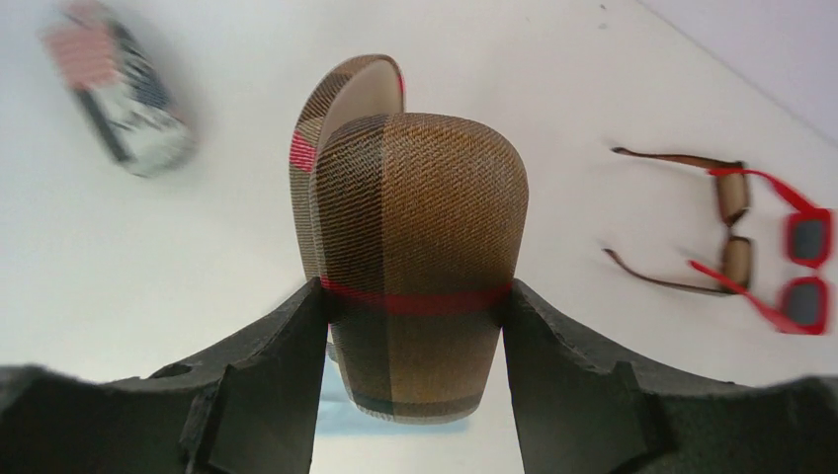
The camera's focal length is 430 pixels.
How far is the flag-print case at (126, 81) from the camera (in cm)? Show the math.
Real size ≈ 5.9 cm
Edges: (83, 108), (151, 66)
Size in pixels = sqrt((151 - 83)^2 + (108 - 66)^2) = 80 px
Depth = focal length * real size / size in pixels = 430 * 5.9 / 80 = 31.7 cm
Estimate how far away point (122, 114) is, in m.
0.320
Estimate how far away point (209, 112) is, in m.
0.372
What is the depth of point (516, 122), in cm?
44.0
